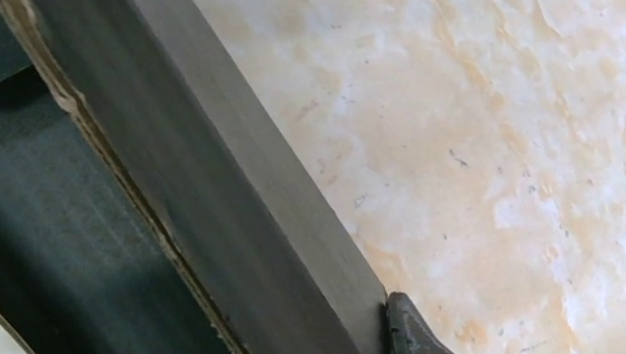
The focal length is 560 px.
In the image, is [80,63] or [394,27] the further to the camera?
[394,27]

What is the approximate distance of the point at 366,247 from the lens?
0.21m

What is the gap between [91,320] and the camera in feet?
0.50

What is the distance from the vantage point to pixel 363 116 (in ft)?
0.73

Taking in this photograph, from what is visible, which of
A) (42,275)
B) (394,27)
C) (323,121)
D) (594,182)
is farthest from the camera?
(594,182)

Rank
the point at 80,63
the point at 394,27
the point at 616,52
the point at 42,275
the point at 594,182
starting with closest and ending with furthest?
the point at 80,63 < the point at 42,275 < the point at 394,27 < the point at 594,182 < the point at 616,52

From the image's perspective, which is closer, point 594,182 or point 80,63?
point 80,63

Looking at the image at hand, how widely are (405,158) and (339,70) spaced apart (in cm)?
4.3

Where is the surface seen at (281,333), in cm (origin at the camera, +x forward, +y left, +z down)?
(7.5, 0.4, 2.1)

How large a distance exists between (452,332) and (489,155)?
79 millimetres

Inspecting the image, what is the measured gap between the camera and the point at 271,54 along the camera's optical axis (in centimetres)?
21.4

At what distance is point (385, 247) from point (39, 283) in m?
0.12

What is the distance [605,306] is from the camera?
25.0cm

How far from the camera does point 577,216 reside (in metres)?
0.25

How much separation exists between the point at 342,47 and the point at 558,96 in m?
0.12

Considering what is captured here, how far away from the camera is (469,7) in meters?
0.26

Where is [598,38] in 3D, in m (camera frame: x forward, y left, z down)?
(0.285, -0.149, -0.073)

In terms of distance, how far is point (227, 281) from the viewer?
7.3 centimetres

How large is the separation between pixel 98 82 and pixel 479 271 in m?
0.19

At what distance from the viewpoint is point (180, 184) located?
7.4cm

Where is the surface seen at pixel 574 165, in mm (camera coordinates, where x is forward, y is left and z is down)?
(260, -127, -6)

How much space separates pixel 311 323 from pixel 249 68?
14.4 cm

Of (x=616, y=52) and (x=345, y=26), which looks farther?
(x=616, y=52)
